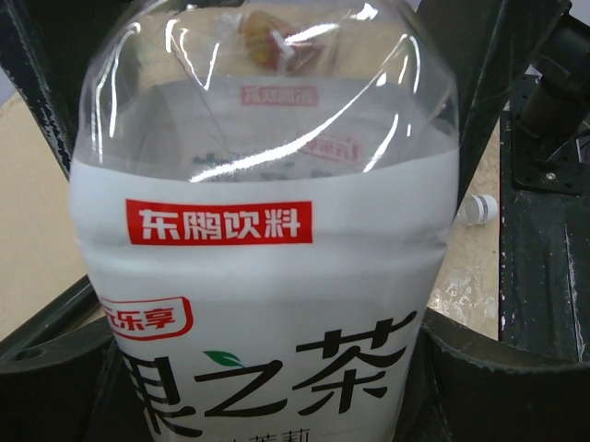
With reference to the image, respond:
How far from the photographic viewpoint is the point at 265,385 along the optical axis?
67 millimetres

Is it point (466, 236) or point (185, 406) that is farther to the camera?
point (466, 236)

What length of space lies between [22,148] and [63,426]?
0.551m

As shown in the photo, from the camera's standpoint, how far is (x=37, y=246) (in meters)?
0.398

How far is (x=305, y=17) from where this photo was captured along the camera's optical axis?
6.2 centimetres

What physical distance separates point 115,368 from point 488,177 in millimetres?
434

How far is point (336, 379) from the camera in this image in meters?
0.069

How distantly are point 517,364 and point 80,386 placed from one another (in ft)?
0.272

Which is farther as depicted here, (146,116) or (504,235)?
(504,235)

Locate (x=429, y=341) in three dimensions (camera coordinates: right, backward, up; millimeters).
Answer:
(30, -84, -27)

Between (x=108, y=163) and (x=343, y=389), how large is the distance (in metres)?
0.058

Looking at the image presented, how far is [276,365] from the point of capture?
0.065 m

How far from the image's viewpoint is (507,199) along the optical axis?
39.7 centimetres

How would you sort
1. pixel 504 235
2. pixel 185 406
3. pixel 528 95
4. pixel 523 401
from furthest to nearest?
pixel 528 95 > pixel 504 235 > pixel 185 406 > pixel 523 401

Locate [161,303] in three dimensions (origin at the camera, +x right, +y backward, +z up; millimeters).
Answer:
(-22, -57, -13)

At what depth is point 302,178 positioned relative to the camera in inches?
2.03

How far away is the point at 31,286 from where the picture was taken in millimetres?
372
